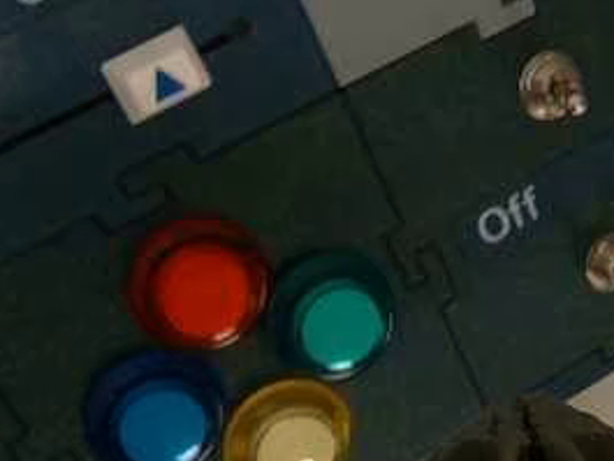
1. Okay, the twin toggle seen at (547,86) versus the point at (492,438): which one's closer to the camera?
point at (492,438)
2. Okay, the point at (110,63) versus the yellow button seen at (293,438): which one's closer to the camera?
point at (110,63)
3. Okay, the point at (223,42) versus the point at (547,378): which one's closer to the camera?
point at (223,42)
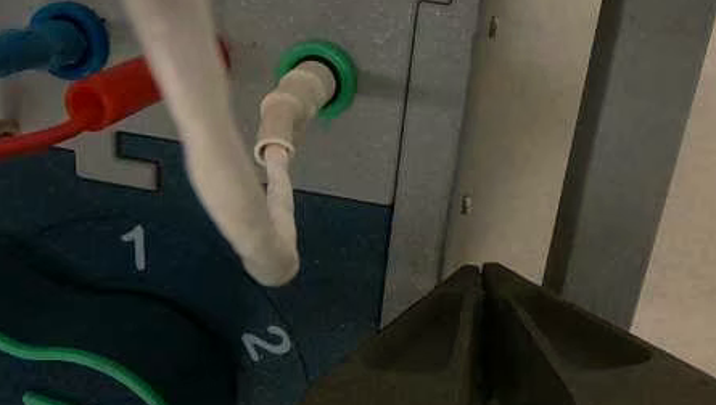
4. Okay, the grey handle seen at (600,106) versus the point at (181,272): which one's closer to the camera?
grey handle seen at (600,106)
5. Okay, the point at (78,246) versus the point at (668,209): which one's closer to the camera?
point at (78,246)
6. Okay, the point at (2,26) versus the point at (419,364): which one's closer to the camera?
point at (419,364)
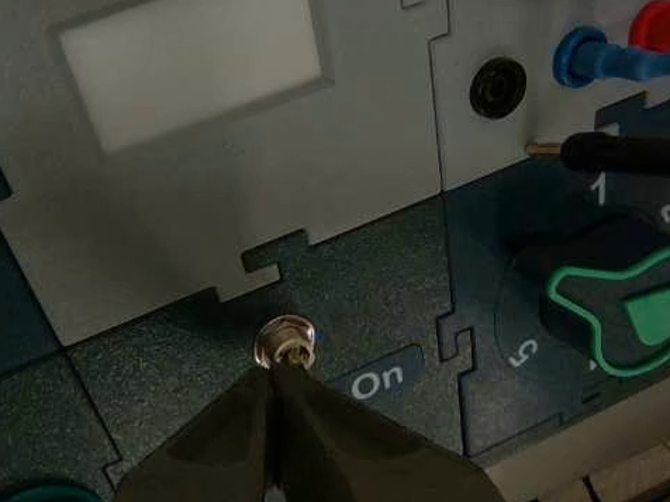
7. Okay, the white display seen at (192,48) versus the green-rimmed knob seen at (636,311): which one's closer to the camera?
white display
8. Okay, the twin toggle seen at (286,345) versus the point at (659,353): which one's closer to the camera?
twin toggle seen at (286,345)
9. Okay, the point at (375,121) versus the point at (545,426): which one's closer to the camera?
point at (375,121)
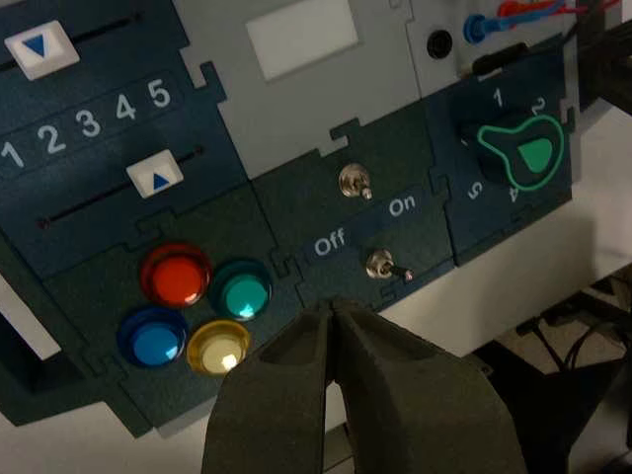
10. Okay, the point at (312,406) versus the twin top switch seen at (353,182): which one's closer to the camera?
point at (312,406)
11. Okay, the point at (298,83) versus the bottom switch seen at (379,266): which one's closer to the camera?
point at (298,83)
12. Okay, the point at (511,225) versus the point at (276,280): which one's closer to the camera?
point at (276,280)
